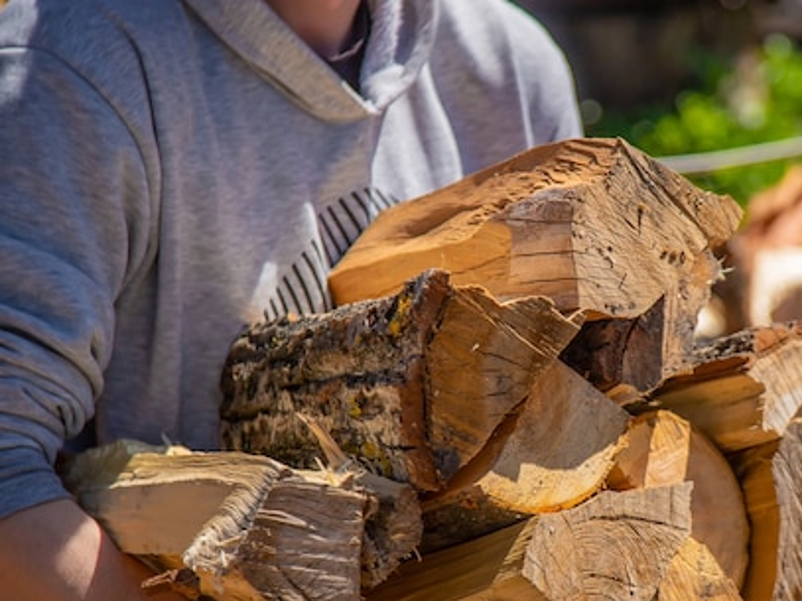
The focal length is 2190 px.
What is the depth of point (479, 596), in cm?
118.3
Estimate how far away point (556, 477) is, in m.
1.221
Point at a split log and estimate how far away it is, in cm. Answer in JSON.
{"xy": [566, 249], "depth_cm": 119.9}
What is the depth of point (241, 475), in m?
1.173
